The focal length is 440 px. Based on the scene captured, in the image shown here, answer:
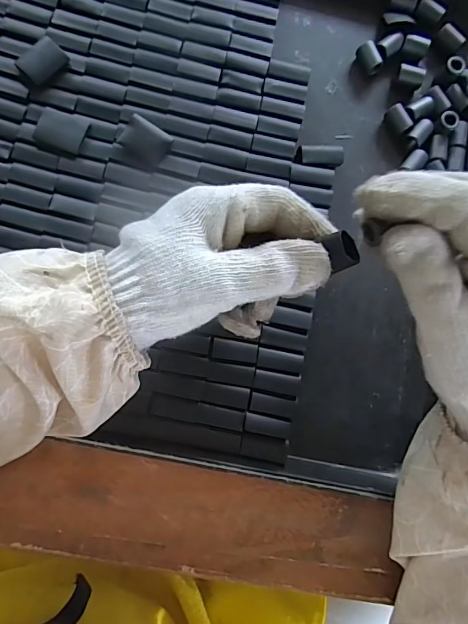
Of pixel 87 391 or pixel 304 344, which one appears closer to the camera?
pixel 87 391

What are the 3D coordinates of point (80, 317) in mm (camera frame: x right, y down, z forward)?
(-69, 3, 192)

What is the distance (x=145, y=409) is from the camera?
0.278 m

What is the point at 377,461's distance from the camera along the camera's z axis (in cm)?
30.9

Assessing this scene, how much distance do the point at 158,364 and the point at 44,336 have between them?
10.8cm

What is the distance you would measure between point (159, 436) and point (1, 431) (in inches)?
3.73

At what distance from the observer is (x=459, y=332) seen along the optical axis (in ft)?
0.649

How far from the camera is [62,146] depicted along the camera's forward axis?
0.988ft

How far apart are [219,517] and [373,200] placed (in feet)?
0.727

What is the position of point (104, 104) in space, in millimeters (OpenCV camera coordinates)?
(-92, -146, 312)

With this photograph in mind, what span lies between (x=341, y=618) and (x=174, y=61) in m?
0.514

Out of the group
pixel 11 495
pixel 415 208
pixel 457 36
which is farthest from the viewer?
pixel 457 36

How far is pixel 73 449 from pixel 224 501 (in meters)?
0.108

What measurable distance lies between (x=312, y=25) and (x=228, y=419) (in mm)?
314

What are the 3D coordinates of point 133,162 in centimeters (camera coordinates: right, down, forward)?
(-7.1, -10.4, 30.7)

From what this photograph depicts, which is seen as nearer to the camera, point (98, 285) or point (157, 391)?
point (98, 285)

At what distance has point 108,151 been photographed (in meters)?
0.306

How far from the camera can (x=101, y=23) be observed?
1.058 feet

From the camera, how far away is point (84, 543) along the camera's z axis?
290 mm

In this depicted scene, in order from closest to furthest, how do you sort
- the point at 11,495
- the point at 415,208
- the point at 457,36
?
the point at 415,208 → the point at 11,495 → the point at 457,36

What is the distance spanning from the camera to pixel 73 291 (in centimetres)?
19.5

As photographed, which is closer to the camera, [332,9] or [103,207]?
[103,207]

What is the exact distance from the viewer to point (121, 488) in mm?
285
